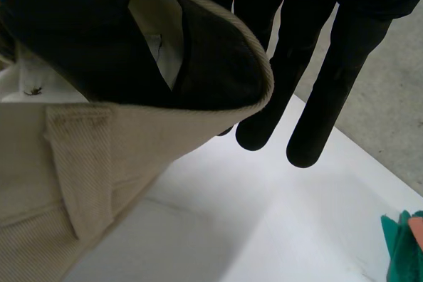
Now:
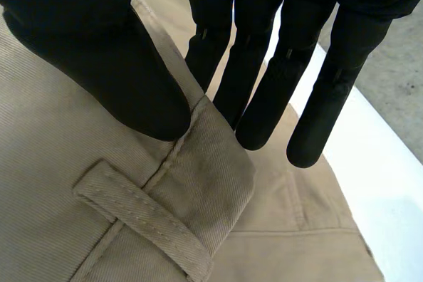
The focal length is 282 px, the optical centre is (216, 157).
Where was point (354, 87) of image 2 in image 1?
hidden
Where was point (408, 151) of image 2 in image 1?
[340, 132]
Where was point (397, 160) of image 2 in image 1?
[332, 142]
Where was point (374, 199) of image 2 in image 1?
[318, 180]
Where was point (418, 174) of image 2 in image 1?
[353, 151]
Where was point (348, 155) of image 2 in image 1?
[284, 144]
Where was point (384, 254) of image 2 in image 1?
[338, 231]
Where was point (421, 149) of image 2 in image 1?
[350, 128]
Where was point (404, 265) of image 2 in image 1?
[360, 238]
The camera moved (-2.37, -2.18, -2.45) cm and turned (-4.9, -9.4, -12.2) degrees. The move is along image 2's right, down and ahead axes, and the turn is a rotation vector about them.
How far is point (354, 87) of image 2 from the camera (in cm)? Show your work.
Match in image 1: hidden, so can't triangulate
Depth by eye ≈ 61.6 cm
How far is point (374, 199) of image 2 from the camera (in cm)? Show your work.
Match in image 1: (318, 180)
Lens distortion: small
With the camera's turn undone = (318, 180) rotated by (4.9, 9.4, 12.2) degrees = (368, 184)
Shift in y = 184 − 199 = -15 px
Pixels from centre = 184 − 157 = 27 px
Depth = (focal length × move down − pixels from centre × move ahead) ÷ shift = (282 × (-2.18) − 27 × (-2.45)) ÷ (-15) = (-614.76 − (-66.15)) ÷ (-15) = -548.61 ÷ (-15) = 36.6 cm
